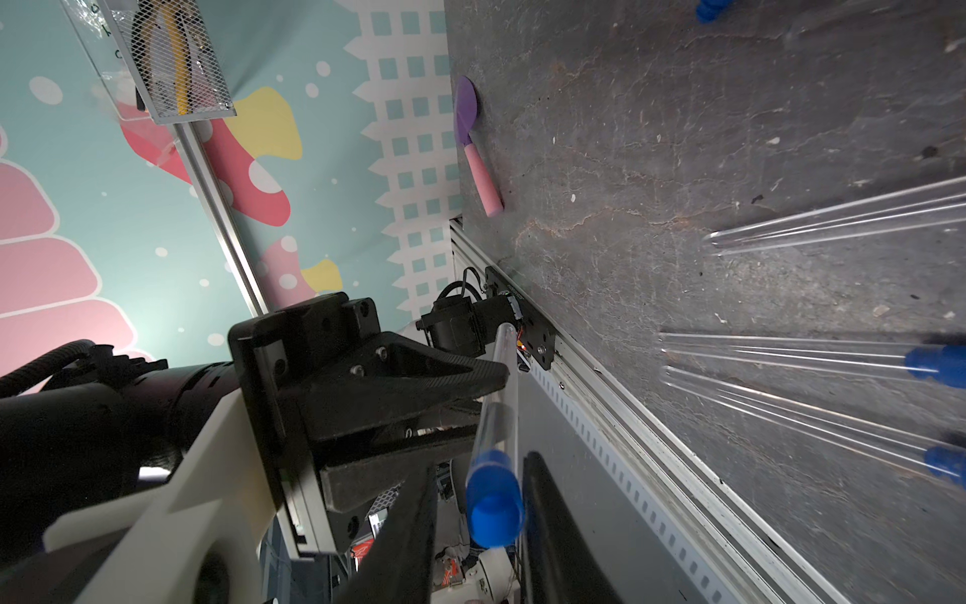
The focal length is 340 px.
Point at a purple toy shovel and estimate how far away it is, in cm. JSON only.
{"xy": [464, 116], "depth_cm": 49.7}
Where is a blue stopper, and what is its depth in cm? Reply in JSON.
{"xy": [494, 502], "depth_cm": 8.5}
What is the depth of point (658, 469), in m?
0.32
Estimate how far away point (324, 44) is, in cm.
54.9
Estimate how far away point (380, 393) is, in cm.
13.0
